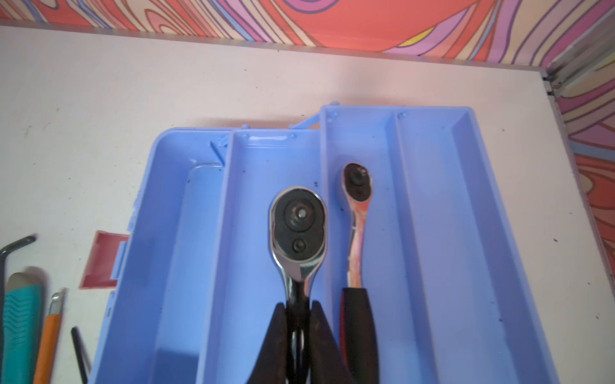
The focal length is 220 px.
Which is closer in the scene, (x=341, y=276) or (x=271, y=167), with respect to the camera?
(x=341, y=276)

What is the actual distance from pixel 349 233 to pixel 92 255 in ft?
0.746

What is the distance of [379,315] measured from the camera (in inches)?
5.59

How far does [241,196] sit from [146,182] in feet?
0.332

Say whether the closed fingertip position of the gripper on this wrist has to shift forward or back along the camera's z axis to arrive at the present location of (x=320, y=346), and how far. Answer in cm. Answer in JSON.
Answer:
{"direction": "back", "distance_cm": 2.6}

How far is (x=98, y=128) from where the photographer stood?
0.334 m

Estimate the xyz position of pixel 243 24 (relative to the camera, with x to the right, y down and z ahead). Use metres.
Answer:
(-0.094, -0.286, 0.392)

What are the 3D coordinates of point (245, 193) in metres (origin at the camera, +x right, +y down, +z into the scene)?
(-0.049, 0.002, 0.211)

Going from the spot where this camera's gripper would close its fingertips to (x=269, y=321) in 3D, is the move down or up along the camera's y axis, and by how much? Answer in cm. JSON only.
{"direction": "down", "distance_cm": 4.8}

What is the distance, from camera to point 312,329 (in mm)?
76

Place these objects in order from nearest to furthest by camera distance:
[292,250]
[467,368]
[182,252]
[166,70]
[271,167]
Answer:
[292,250] < [467,368] < [271,167] < [182,252] < [166,70]

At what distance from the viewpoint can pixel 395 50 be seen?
1.277 feet

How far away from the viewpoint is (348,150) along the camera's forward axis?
7.34 inches

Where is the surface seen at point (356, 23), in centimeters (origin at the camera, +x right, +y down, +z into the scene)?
(10.5, -26.8, 36.4)

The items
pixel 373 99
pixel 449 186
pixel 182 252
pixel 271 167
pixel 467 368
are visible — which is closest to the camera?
pixel 467 368

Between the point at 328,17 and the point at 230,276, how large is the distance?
0.403 meters

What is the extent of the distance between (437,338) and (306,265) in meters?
0.121

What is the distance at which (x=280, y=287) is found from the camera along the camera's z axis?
18.2 centimetres

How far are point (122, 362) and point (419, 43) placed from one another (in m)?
0.567

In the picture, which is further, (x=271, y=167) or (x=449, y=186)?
(x=271, y=167)

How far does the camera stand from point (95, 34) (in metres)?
0.406

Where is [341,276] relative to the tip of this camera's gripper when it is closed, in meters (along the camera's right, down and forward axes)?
(0.033, 0.004, 0.052)

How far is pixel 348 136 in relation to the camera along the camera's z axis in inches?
7.51

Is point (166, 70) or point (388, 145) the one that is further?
point (166, 70)

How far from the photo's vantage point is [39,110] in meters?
0.348

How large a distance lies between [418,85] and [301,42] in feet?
0.723

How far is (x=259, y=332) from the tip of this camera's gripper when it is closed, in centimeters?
9.9
